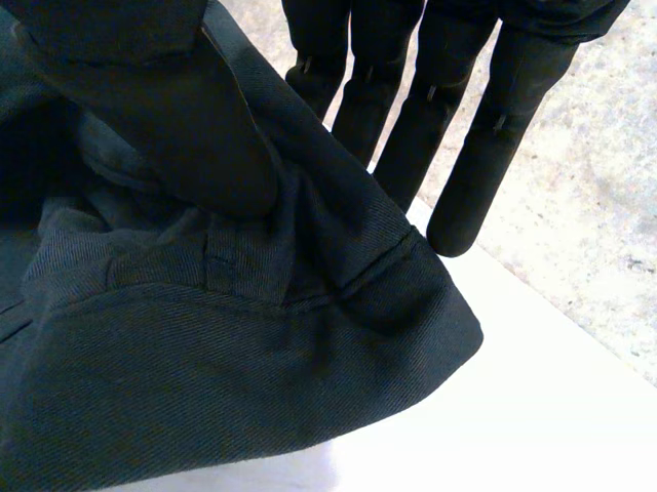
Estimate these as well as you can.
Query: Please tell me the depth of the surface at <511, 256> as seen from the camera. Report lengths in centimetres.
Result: 56.7 centimetres.
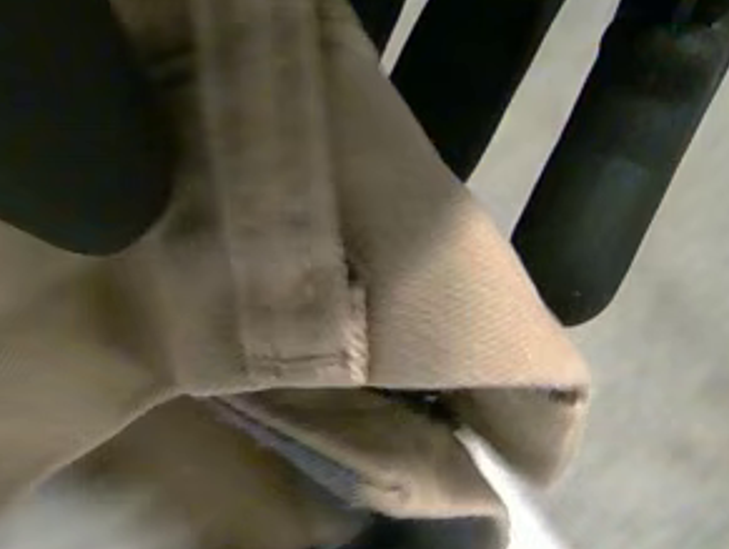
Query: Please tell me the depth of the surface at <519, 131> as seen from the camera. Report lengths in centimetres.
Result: 65.2 centimetres.
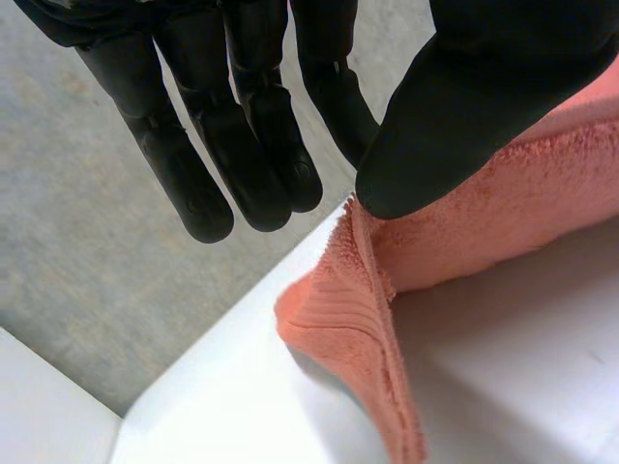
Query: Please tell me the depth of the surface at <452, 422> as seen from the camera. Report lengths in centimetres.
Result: 20.6 centimetres.
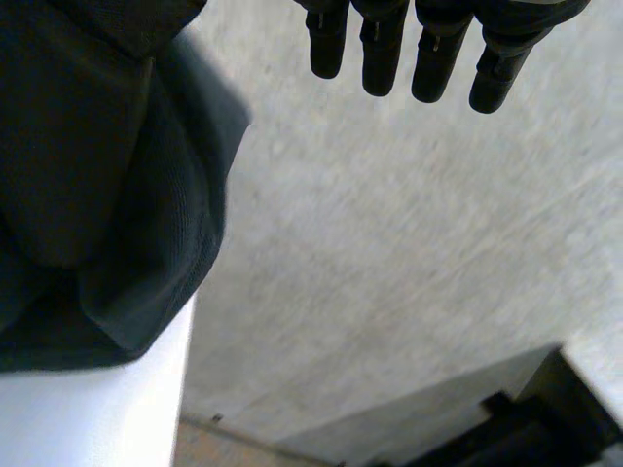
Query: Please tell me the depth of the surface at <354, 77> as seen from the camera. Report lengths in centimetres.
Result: 51.4 centimetres.
